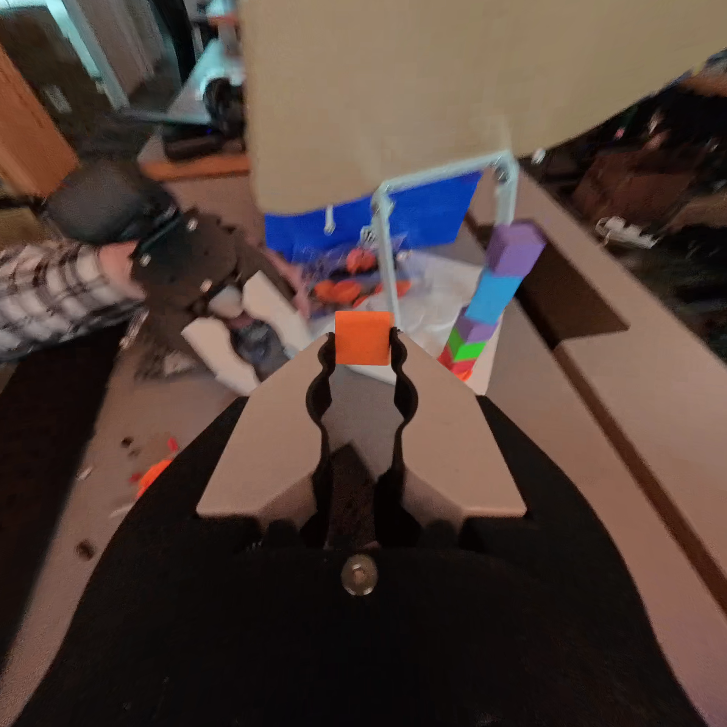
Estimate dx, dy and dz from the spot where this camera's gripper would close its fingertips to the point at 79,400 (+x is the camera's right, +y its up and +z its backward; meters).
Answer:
(-0.287, -0.052, -0.155)

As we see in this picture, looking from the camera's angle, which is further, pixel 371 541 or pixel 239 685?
pixel 371 541

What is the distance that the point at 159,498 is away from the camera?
64mm

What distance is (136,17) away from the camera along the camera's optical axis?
11.981 ft

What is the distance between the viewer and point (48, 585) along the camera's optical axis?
0.234 metres

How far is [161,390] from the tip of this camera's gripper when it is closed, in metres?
0.290

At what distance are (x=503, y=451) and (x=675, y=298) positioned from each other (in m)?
1.986

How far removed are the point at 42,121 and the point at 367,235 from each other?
0.641 m

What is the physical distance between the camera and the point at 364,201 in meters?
0.393

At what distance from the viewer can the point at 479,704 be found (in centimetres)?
3.8

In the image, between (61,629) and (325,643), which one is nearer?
(325,643)

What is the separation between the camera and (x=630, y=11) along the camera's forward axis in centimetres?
13.9

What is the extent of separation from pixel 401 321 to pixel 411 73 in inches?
8.80

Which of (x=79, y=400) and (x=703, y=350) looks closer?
(x=79, y=400)

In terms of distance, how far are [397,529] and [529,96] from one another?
30.5cm

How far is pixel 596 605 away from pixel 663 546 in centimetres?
29.7

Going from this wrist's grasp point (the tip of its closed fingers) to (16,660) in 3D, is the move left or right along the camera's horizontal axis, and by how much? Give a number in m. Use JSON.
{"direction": "left", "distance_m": 0.239}

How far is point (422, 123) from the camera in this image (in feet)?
0.571

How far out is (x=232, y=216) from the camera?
536 millimetres

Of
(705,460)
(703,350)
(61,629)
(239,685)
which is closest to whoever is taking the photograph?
(239,685)

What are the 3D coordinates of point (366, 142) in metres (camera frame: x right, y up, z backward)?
(0.002, 0.126, -0.174)

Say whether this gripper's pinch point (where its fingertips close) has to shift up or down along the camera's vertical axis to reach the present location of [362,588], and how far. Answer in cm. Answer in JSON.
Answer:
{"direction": "down", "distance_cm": 5.2}

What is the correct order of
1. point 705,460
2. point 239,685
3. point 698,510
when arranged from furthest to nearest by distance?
1. point 705,460
2. point 698,510
3. point 239,685

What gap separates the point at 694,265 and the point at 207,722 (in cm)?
234.8

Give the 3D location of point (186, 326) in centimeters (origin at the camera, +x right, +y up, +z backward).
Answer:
(-13.0, 2.7, -22.4)

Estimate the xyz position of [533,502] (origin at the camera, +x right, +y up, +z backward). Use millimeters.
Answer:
(36, -29, -64)

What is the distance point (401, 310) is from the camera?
1.123ft
